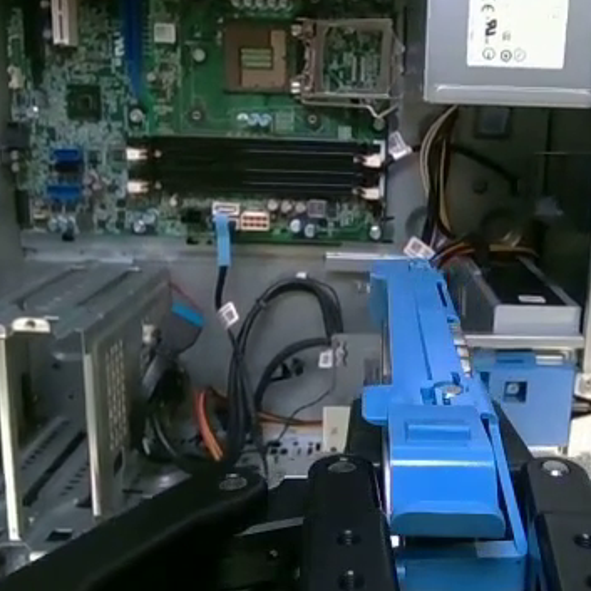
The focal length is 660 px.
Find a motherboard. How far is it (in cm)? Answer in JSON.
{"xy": [206, 49], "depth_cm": 42.0}
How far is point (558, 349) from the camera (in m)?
0.312
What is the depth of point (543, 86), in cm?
29.1
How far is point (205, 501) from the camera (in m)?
0.103
